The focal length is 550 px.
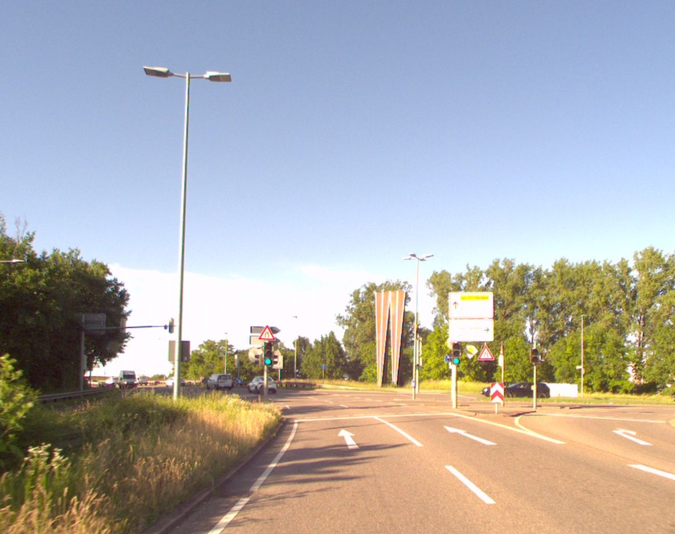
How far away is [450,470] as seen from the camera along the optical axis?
28.7 ft

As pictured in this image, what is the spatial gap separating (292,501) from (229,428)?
5701 millimetres

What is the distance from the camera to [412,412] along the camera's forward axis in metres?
23.3

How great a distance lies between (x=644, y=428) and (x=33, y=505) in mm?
18094

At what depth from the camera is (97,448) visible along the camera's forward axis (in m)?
7.28

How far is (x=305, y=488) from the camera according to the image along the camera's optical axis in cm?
758

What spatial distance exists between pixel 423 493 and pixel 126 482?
3.81 metres

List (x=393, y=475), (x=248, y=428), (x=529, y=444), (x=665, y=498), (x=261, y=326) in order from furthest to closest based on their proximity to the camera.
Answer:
(x=261, y=326), (x=248, y=428), (x=529, y=444), (x=393, y=475), (x=665, y=498)

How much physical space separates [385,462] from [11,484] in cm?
652

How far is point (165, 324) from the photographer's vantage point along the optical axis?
43.6 metres

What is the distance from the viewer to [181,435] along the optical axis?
9.23 m

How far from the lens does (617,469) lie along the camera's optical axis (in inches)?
343

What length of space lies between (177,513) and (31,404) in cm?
246

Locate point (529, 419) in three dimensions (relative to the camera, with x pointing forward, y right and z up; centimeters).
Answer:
(1914, 695, -541)

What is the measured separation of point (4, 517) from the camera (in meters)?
4.36

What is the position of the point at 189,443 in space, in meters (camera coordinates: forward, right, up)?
(8.99, -2.50, -2.92)

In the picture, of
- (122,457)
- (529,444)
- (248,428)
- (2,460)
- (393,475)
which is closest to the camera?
(2,460)

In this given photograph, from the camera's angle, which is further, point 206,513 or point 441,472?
point 441,472

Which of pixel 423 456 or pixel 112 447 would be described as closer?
pixel 112 447

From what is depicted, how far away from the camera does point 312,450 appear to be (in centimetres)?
1200

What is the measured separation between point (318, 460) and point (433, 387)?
52.0m

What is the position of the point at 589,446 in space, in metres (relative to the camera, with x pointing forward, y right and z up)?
(11.71, 5.66, -3.93)

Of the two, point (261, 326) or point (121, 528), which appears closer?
point (121, 528)
